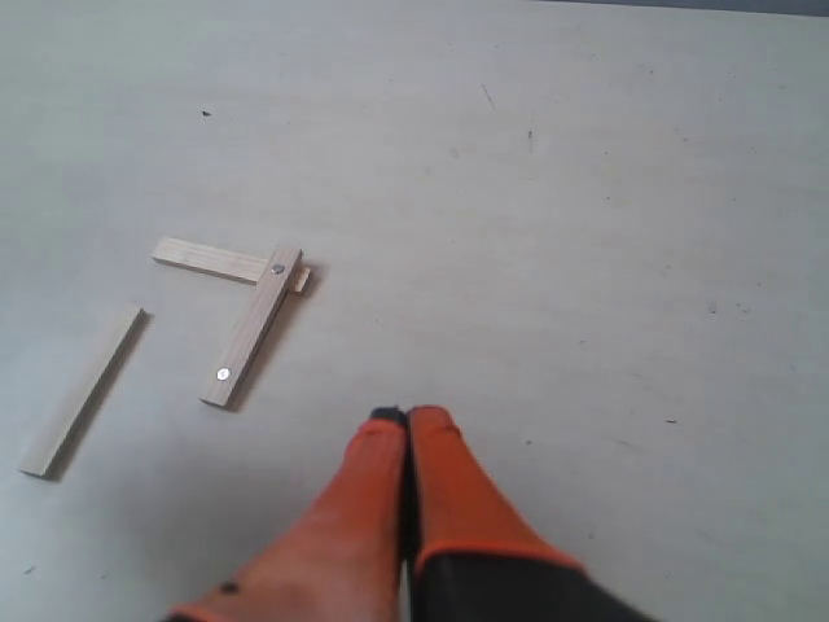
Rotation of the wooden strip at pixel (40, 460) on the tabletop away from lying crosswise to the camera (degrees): 74 degrees
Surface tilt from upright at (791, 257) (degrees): 90 degrees
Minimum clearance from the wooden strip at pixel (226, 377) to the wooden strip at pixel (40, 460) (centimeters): 6.3 cm
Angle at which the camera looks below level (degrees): 56 degrees
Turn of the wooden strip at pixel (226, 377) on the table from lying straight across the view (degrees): 71 degrees
